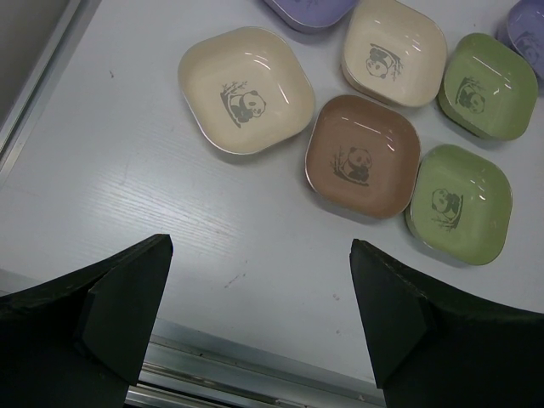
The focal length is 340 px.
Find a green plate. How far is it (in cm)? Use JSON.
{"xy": [457, 212], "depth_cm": 45.7}
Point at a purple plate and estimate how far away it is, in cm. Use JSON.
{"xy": [308, 16], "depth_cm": 44.2}
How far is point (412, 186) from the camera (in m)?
0.41
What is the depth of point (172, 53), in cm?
40.2
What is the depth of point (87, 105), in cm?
37.2
